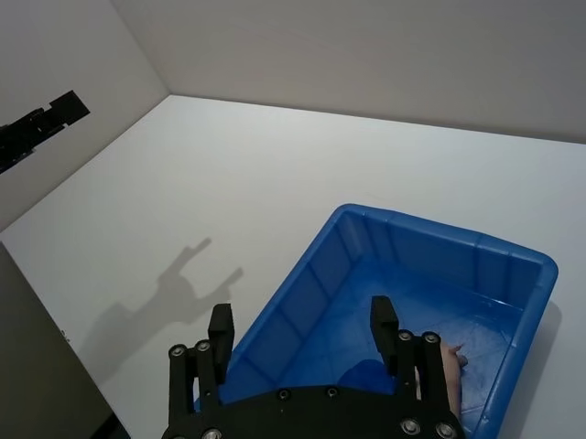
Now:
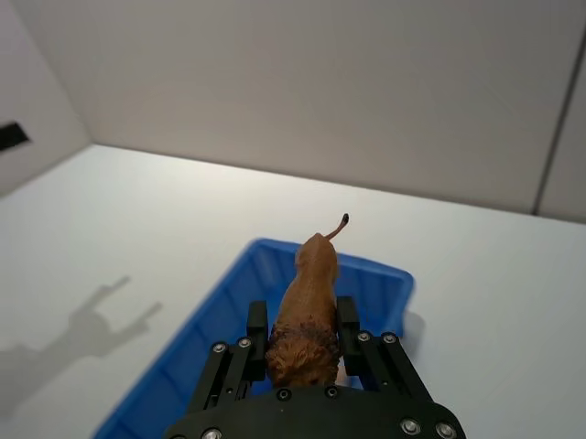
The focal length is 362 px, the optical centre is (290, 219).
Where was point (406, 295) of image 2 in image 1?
[547, 289]
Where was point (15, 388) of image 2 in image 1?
[117, 345]
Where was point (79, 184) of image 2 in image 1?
[160, 139]
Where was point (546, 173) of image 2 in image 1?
out of view
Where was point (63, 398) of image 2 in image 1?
[157, 361]
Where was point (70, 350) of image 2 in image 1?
[161, 313]
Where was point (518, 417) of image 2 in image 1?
out of view
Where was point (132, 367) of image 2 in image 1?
hidden
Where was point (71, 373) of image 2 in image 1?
[163, 337]
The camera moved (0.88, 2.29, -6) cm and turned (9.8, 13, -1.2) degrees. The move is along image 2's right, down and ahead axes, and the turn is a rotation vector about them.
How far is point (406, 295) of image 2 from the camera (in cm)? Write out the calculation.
Same point in image 1: (547, 289)
Lens distortion: small
Corrected for the turn = (547, 289) rotated by (-9.8, -13, 1.2) degrees = (445, 348)
Shift in y = 348 - 295 = 53 px
Pixels from centre = 348 - 219 = 129 px
Depth = (focal length · move down - pixels from centre · move ahead) / shift = (362 · 2.29 - 129 · (-6)) / 53 = (828.98 - (-774)) / 53 = 1602.98 / 53 = 30.2 cm
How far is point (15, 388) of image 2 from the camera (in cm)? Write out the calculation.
Same point in image 1: (117, 345)
Lens distortion: small
Corrected for the turn = (117, 345) rotated by (-9.8, -13, 1.2) degrees = (-25, 442)
Shift in y = 442 - 388 = 54 px
Pixels from centre = 442 - 219 = 223 px
Depth = (focal length · move down - pixels from centre · move ahead) / shift = (362 · 2.29 - 223 · (-6)) / 54 = (828.98 - (-1338)) / 54 = 2166.98 / 54 = 40.1 cm
